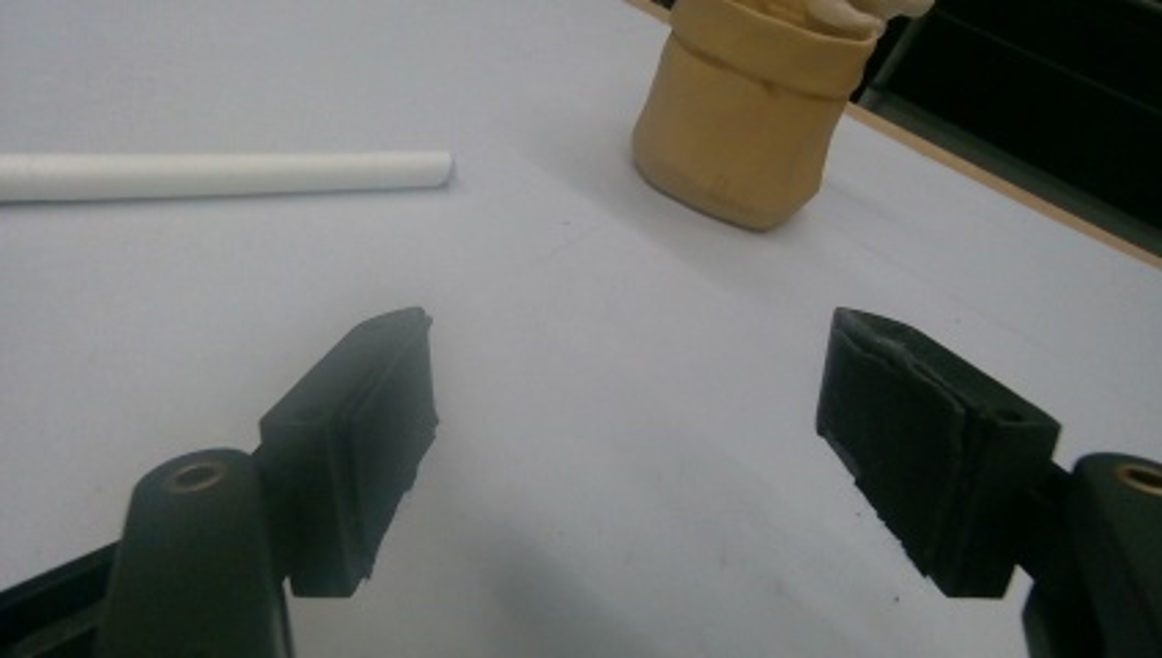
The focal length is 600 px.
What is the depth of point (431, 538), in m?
0.128
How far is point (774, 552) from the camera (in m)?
0.147
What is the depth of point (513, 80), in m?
0.296
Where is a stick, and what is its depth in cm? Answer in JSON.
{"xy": [228, 171], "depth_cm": 18.5}
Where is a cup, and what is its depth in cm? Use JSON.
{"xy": [746, 116], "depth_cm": 22.0}
